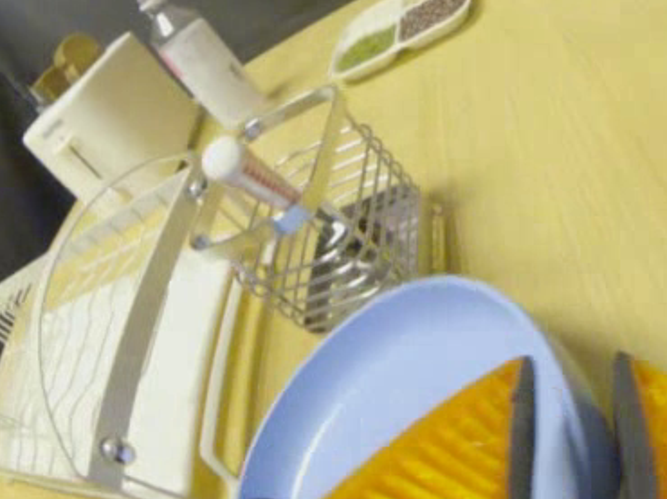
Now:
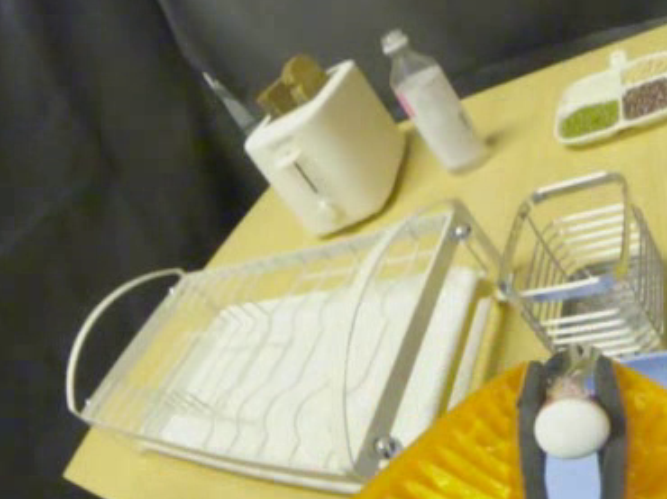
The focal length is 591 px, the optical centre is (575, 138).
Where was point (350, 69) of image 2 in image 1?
[127, 40]
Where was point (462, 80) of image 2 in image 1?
[252, 36]
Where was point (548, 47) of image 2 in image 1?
out of view
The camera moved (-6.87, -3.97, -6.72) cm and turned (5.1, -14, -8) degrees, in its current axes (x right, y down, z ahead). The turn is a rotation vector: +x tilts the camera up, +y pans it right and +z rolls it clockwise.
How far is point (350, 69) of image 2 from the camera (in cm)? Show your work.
In image 1: (127, 40)
Lens distortion: too large to triangulate
Estimated depth ≈ 77.0 cm
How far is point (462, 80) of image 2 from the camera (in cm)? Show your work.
In image 1: (252, 36)
Lens distortion: too large to triangulate
Estimated depth ≈ 103.4 cm
